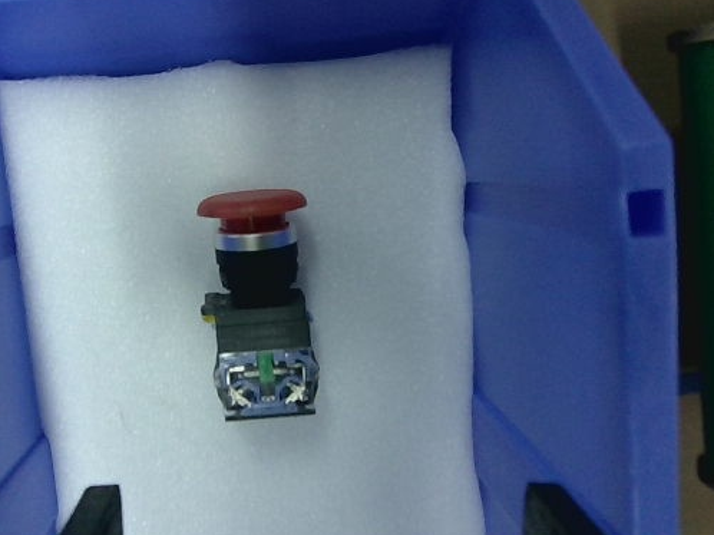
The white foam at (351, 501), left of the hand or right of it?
right

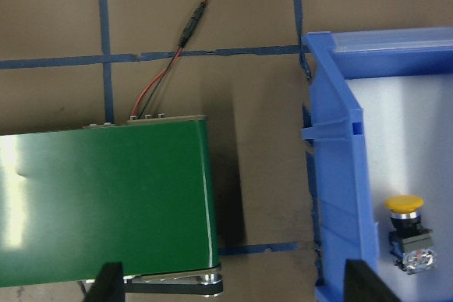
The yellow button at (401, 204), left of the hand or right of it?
right

